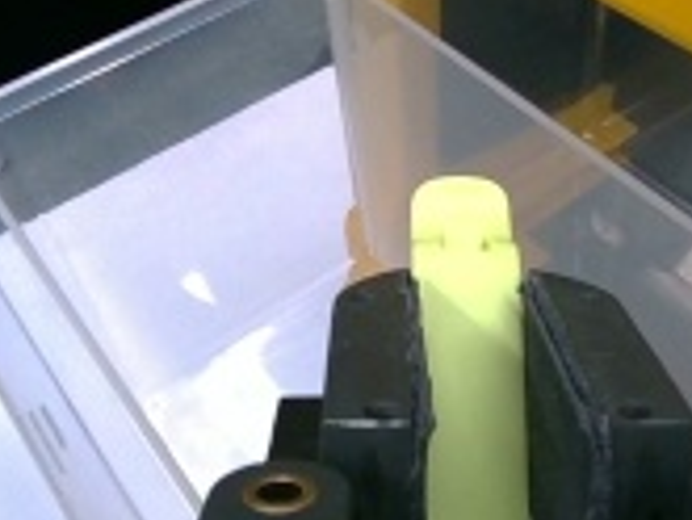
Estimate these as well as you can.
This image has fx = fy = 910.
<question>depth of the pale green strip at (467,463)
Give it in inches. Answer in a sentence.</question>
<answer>Relative to the camera, the pale green strip at (467,463) sits at a depth of 3.6 inches.</answer>
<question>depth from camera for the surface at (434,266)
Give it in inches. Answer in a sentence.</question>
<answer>In this image, the depth of the surface at (434,266) is roughly 4.1 inches.</answer>
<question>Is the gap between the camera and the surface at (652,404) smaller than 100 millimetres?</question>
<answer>Yes</answer>
